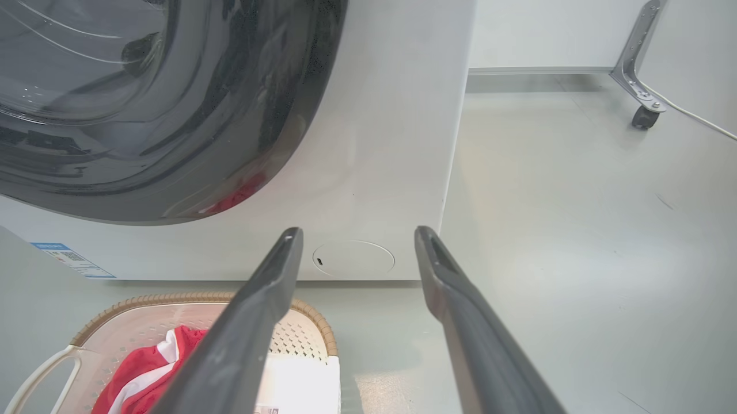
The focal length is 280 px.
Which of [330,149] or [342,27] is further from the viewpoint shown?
[330,149]

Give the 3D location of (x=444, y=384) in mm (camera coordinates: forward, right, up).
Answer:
(360, 95, -195)

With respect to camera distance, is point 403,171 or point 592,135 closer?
point 403,171

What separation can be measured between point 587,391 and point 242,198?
44.5 cm

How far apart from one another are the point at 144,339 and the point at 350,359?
9.92 inches

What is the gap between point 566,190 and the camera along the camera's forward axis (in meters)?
0.543

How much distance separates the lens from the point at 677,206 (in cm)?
49.1

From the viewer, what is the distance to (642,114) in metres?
0.630

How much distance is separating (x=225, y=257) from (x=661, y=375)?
0.571 meters

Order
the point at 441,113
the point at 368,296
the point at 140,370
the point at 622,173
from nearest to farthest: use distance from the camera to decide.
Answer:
the point at 441,113
the point at 140,370
the point at 368,296
the point at 622,173

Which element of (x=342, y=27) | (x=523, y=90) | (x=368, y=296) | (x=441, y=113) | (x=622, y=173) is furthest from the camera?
(x=523, y=90)

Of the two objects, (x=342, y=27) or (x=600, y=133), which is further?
(x=600, y=133)

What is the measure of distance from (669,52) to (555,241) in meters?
0.938

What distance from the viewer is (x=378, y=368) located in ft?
1.244

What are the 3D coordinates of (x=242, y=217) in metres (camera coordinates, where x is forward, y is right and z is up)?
(0.315, -0.139, 0.014)

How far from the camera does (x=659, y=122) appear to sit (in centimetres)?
64.5

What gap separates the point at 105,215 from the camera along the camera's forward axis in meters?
0.269

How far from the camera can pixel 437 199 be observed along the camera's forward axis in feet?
0.954

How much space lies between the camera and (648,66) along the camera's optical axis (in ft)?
2.644

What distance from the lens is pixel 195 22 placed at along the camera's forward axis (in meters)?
0.153

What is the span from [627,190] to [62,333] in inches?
40.62

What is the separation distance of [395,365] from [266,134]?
1.060 feet

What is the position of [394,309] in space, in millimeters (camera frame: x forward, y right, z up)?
(428, 37, -119)
